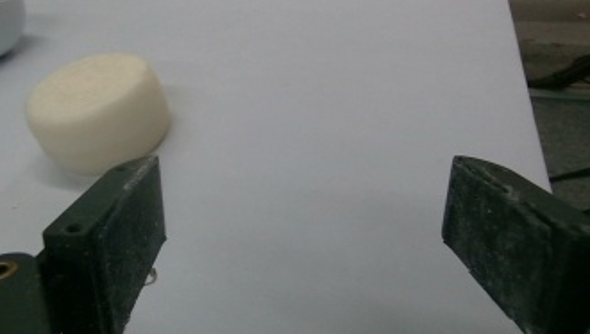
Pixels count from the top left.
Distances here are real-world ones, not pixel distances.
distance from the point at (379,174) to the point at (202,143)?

About 3.4 in

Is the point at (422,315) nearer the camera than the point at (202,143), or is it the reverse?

The point at (422,315)

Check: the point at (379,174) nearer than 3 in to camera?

No

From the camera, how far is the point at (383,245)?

About 5.5 in

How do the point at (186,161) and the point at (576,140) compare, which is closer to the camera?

The point at (186,161)

